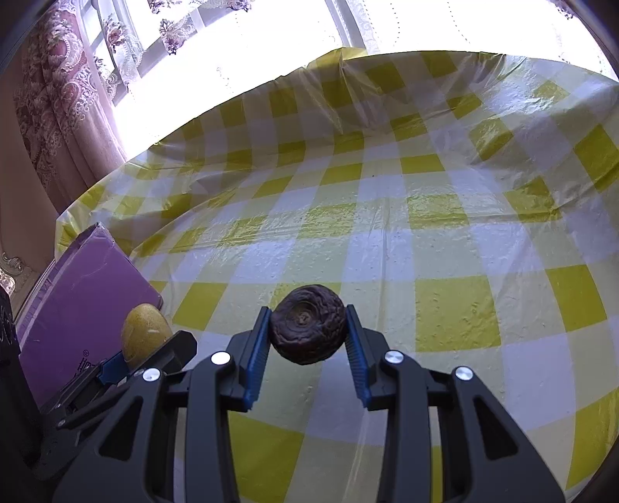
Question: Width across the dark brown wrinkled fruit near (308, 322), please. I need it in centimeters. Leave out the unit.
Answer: 3.8

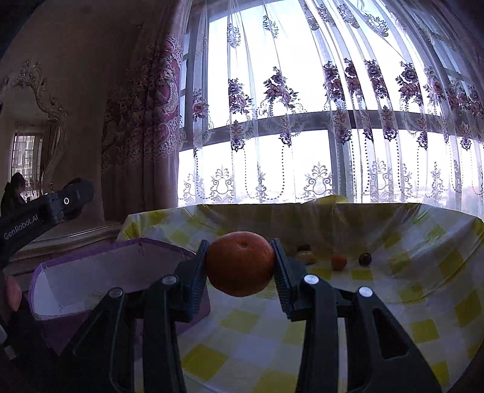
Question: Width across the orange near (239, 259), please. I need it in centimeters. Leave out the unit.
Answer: 3.7

